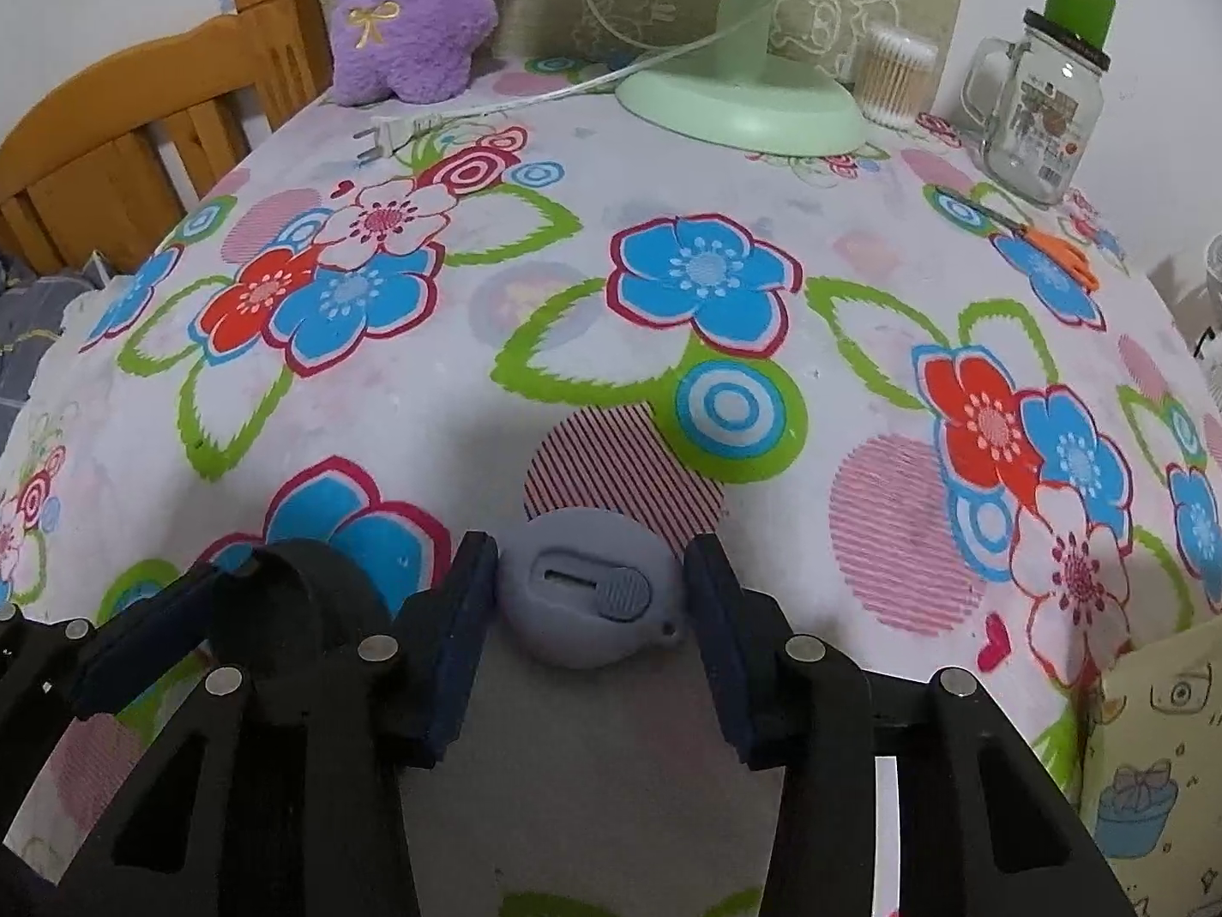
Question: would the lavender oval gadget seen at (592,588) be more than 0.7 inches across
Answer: yes

